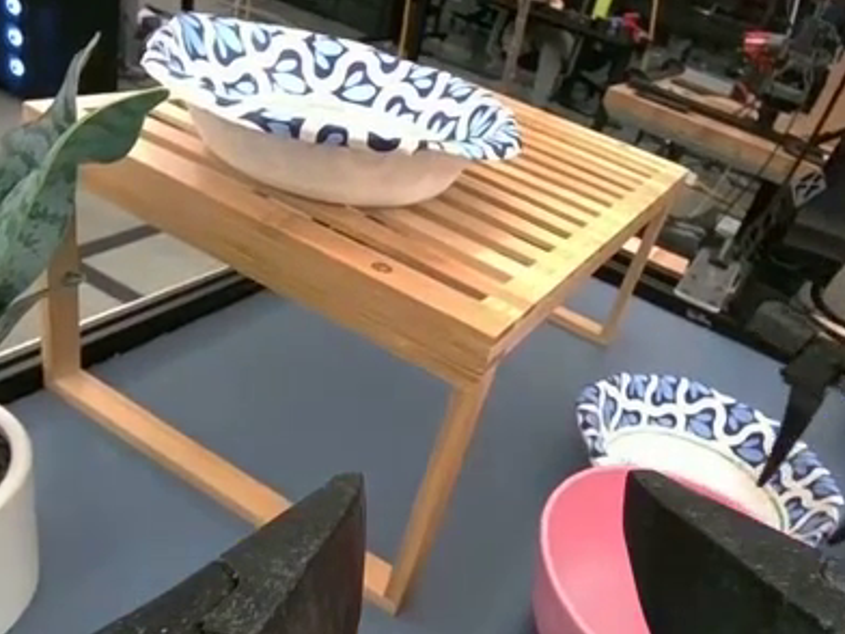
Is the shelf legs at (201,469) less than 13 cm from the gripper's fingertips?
no
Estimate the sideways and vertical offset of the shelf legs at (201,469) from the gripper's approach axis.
left 13.7 cm / down 11.8 cm
